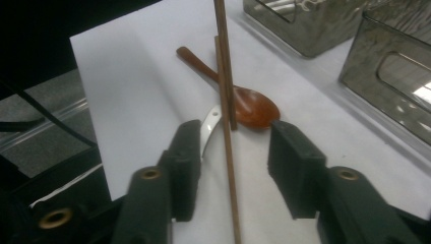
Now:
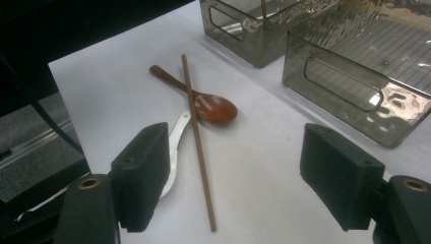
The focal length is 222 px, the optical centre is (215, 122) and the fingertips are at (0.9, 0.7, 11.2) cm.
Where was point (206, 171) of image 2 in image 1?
[235, 186]
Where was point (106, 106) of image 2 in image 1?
[126, 92]
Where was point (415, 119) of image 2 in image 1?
out of view
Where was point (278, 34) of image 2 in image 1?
[341, 14]
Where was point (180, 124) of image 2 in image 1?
[208, 124]
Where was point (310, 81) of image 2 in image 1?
[383, 84]
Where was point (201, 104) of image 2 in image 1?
[235, 100]
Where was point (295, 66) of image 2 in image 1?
[364, 61]
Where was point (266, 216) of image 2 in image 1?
out of view
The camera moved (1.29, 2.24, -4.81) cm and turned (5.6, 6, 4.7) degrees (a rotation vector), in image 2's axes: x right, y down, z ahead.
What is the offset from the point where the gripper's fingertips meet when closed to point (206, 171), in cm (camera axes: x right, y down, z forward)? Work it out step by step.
Same point in image 1: (235, 186)
Lens distortion: small
Without the rotation = (235, 186) rotated by (-5.6, -6, -4.7) degrees = (218, 209)
Parallax in y = 209 - 171 = 38 px
Pixels from centre = 209 - 122 = 87 px
Depth = (focal length * move down - pixels from centre * move ahead) / parallax = (222 * 2.24 - 87 * (-4.81)) / 38 = (497.28 - (-418.47)) / 38 = 915.75 / 38 = 24.1 cm
Right of the camera = (x - centre x) * depth / focal length = (206 - 215) * 24.1 / 222 = -1.0 cm
Down from the camera = (y - centre y) * depth / focal length = (171 - 122) * 24.1 / 222 = 5.3 cm
Offset = (right, down, depth) - fingertips = (-1.0, 5.3, 24.1) - (0.9, 0.7, 11.2) = (-1.9, 4.6, 12.9) cm
Would closing now pinch that exact spot? no
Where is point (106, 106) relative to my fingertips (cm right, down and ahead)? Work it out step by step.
Same point in image 1: (126, 92)
Lens distortion: small
Without the rotation = (126, 92) rotated by (-5.6, -6, -4.7) degrees = (97, 122)
Parallax in y = 122 - 106 = 16 px
Pixels from centre = 122 - 122 = 0 px
Depth = (focal length * move down - pixels from centre * move ahead) / parallax = (222 * 2.24 - 0 * (-4.81)) / 16 = (497.28 - 0) / 16 = 497.28 / 16 = 31.1 cm
Right of the camera = (x - centre x) * depth / focal length = (106 - 215) * 31.1 / 222 = -15.3 cm
Down from the camera = (y - centre y) * depth / focal length = (106 - 122) * 31.1 / 222 = -2.2 cm
Offset = (right, down, depth) - fingertips = (-15.3, -2.2, 31.1) - (0.9, 0.7, 11.2) = (-16.2, -2.9, 19.9) cm
Would closing now pinch that exact spot? no
